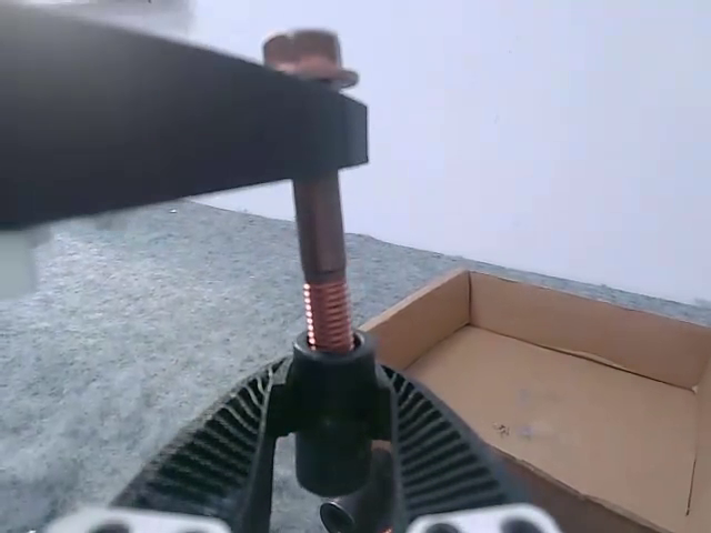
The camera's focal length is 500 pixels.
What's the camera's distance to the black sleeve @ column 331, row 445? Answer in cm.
11.3
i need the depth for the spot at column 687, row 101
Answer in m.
0.341
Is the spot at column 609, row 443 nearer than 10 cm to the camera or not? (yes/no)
No
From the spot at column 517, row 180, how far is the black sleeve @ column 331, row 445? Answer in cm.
34.9
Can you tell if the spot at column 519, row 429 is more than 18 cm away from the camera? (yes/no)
Yes
